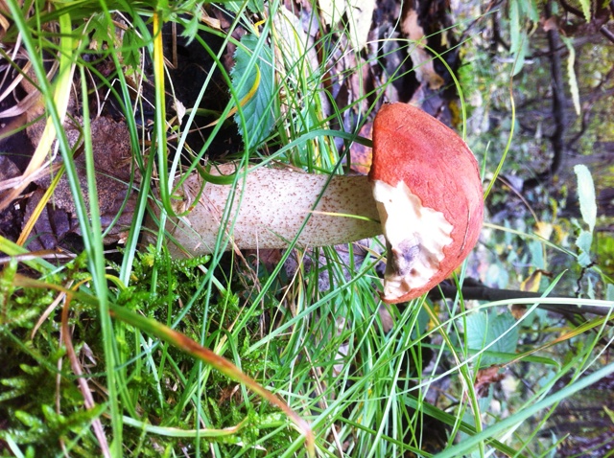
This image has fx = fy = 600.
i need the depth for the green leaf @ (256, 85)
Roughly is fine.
Approx. 0.30 meters
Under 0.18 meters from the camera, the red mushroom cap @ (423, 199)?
No
